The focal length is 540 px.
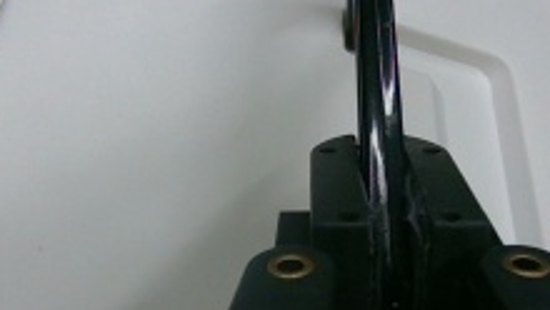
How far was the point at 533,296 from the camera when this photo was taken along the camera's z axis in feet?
0.215

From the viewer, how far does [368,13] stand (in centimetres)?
12.2

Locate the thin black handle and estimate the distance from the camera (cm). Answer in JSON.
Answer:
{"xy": [376, 86], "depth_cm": 11.1}

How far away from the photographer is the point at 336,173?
101mm

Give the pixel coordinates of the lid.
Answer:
(118, 148)

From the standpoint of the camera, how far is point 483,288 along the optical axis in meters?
0.071
